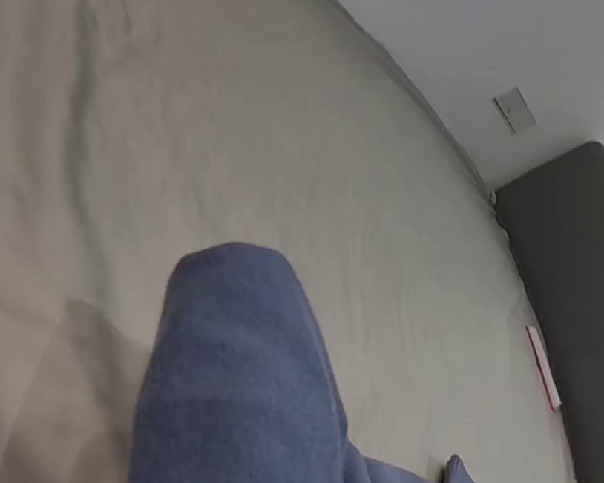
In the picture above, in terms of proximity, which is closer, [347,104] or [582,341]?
[347,104]

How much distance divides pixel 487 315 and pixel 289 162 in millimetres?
450

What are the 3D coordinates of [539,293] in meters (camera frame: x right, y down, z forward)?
(0.752, 0.120, 1.214)

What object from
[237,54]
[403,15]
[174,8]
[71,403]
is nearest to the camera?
[71,403]

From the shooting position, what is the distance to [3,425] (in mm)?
97

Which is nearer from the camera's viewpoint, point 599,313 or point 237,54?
point 237,54

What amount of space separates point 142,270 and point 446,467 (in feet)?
0.882

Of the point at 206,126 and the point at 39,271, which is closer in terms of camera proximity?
the point at 39,271

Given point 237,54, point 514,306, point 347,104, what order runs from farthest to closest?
point 514,306
point 347,104
point 237,54

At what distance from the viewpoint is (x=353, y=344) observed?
27.2 cm

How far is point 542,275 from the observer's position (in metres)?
1.239

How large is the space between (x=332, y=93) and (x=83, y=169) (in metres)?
0.412

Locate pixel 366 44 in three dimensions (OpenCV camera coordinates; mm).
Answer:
(169, -519, 1039)

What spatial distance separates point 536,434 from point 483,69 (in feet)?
3.721

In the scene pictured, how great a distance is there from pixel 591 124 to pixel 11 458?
1819 millimetres

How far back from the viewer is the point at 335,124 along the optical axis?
18.62 inches

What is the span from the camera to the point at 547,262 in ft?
4.115

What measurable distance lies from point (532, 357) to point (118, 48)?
95.7 centimetres

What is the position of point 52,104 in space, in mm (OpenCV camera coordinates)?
(-116, -75, 180)

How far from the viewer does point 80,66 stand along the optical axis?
208 millimetres

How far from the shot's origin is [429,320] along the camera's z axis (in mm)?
404

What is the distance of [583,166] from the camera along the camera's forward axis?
52.63 inches

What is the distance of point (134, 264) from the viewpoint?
0.171 meters
